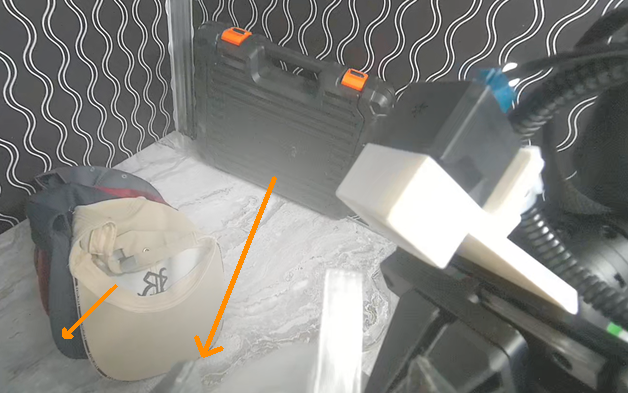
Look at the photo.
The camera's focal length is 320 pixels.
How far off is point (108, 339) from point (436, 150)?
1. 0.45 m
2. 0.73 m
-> 1.
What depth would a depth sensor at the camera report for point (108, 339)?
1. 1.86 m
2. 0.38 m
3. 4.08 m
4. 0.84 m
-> 2.
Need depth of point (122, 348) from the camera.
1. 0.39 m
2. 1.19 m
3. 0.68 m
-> 1.
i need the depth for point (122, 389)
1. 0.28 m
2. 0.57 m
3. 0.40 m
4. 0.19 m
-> 3.
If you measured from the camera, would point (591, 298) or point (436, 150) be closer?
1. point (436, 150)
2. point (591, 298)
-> 1.
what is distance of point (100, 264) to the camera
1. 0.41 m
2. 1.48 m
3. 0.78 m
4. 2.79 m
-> 1.
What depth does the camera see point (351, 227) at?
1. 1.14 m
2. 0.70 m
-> 2.
